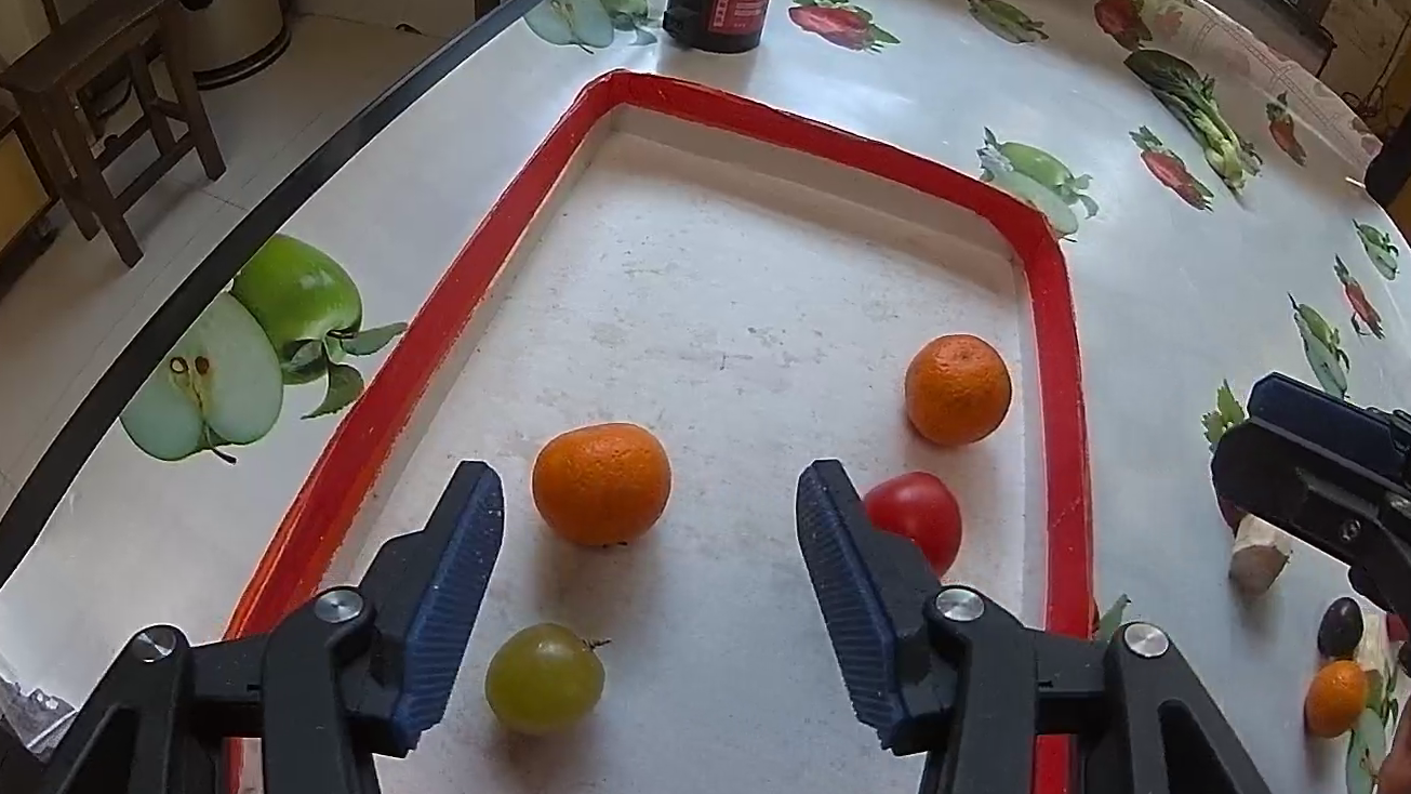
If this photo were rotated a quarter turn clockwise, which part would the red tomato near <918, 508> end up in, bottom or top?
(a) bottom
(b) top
a
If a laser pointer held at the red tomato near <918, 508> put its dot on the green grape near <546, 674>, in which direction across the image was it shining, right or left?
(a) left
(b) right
a
